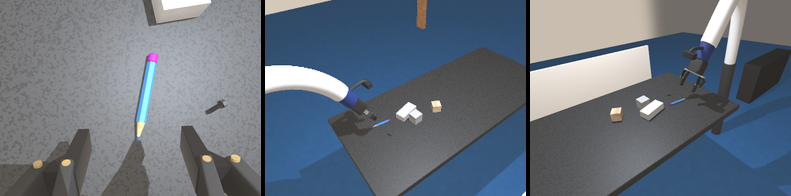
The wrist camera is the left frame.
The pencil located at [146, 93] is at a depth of twenty-one centimetres.
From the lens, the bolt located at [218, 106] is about twenty-three centimetres away.
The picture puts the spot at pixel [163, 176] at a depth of twenty-two centimetres.
